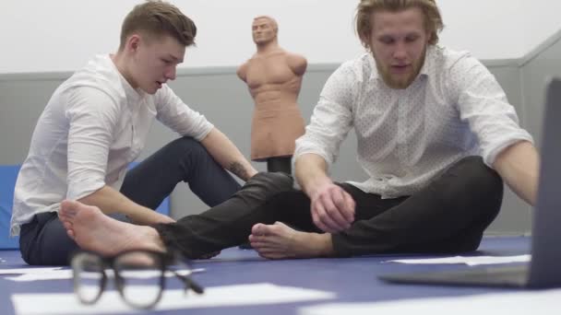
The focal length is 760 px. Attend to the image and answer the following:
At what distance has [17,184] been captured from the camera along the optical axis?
1725mm

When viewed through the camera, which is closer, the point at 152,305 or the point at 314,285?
the point at 152,305

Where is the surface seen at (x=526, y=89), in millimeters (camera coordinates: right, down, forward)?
(1115, -308, 3445)

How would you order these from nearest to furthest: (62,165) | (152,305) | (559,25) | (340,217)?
1. (152,305)
2. (340,217)
3. (62,165)
4. (559,25)

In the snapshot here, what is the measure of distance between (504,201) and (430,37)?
6.70 ft

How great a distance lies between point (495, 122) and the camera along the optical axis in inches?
53.7

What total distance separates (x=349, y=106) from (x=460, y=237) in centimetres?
36

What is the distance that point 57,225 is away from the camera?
63.6 inches

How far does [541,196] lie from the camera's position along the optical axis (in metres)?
0.65

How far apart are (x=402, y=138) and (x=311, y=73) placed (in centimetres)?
190

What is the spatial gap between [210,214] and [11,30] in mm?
2706

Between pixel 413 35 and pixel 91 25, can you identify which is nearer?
pixel 413 35

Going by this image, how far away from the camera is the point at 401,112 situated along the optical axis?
5.17ft

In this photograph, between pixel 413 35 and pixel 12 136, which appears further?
pixel 12 136

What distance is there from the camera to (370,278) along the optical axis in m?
0.96

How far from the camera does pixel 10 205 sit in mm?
3170

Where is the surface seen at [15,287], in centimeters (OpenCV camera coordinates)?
(-36, 18, 103)

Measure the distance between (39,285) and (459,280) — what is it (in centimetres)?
59

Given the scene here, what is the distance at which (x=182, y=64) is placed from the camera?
3697mm

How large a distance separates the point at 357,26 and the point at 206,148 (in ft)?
1.63

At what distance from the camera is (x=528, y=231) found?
340 centimetres

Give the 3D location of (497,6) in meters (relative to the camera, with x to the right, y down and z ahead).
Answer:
(1.08, -0.75, 3.79)

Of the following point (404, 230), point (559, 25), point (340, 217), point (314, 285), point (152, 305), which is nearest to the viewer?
point (152, 305)
